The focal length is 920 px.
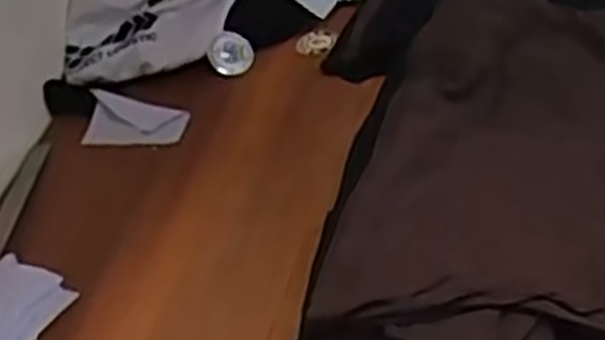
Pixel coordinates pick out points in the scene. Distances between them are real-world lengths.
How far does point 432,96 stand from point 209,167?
0.319 m

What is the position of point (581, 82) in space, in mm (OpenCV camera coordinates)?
(326, -104, 1044)

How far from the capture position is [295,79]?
4.316ft

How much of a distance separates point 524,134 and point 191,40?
0.552 meters

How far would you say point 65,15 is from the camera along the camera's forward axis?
1.397 m

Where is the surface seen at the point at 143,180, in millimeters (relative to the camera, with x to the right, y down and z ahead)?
(-198, 13, 1213)

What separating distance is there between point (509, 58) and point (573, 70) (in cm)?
7.7

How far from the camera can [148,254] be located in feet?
3.657

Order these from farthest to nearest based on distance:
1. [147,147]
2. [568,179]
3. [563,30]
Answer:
1. [147,147]
2. [563,30]
3. [568,179]

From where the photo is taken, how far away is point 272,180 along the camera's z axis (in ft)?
3.838

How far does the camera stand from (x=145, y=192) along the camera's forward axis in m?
1.195

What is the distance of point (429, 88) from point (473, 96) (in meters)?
0.053

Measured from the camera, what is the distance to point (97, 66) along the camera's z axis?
136.0cm

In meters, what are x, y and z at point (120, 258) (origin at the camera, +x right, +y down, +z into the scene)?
(-0.208, 0.102, 1.116)

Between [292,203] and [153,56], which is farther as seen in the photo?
[153,56]

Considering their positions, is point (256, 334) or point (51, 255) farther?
point (51, 255)

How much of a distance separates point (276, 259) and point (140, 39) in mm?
452

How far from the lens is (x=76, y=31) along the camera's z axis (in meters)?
1.402

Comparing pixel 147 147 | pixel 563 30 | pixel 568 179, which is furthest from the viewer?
pixel 147 147

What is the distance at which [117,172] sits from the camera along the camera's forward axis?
123.0cm

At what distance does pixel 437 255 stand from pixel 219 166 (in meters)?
0.433

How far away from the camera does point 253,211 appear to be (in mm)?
1135

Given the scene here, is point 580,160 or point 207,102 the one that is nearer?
point 580,160
